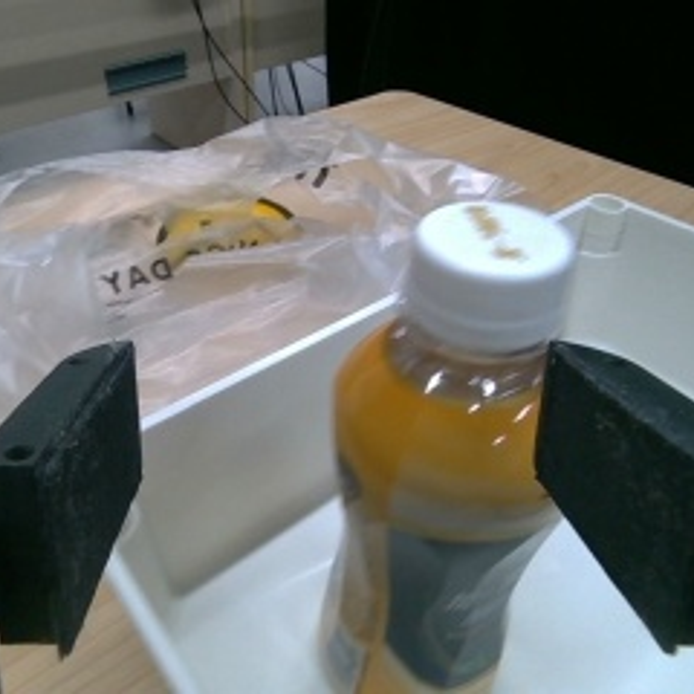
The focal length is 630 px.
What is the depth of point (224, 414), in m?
0.220
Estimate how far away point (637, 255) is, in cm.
31.2
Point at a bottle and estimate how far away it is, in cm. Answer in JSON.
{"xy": [452, 513], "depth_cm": 12.9}
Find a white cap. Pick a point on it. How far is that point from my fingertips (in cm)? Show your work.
Where the fingertips would meet: at (326, 389), depth: about 11.4 cm
White cap: at (490, 258), depth: about 11.2 cm
Ahead = object depth - fingertip depth = 11.2 - 11.4 = -0.2 cm
Right of the fingertips: about 2.9 cm
Down from the fingertips: about -2.3 cm
Distance = sqrt(ahead^2 + right^2 + down^2) = sqrt((-0.2)^2 + 2.9^2 + (-2.3)^2) = 3.7 cm
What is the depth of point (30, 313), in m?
0.265
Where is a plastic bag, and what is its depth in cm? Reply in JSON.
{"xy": [255, 206], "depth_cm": 40.0}
